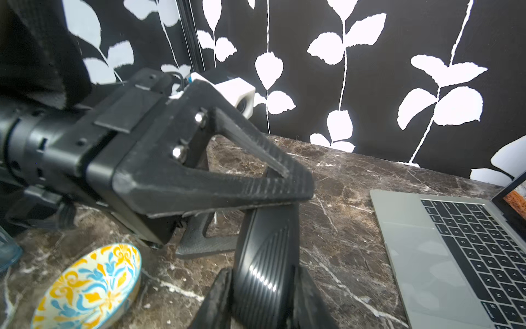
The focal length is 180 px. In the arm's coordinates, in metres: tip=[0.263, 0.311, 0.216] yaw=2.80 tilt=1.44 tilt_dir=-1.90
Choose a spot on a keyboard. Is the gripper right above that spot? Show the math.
Keyboard: pixel (453, 220)
Spot straight below the gripper: (261, 274)
Gap right in the image ≈ 0.334 m
Gap up in the image ≈ 0.183 m
Image right, in the arm's axes = (cos(yaw), sin(yaw)) = (cos(2.80), sin(2.80)) = (-0.942, 0.335)
Image up, in the arm's axes = (-sin(yaw), cos(yaw)) = (-0.335, -0.942)
Move = gap right * image right + gap up * image up = 0.334 * (-0.942, 0.335) + 0.183 * (-0.335, -0.942) = (-0.376, -0.060) m
Target = tip + move = (0.263, 0.311) + (-0.376, -0.060) = (-0.113, 0.251) m
Distance to move = sqrt((-0.376)^2 + (-0.060)^2) = 0.381 m
Lined up (within 0.02 m)? 0.381 >= 0.02, so no
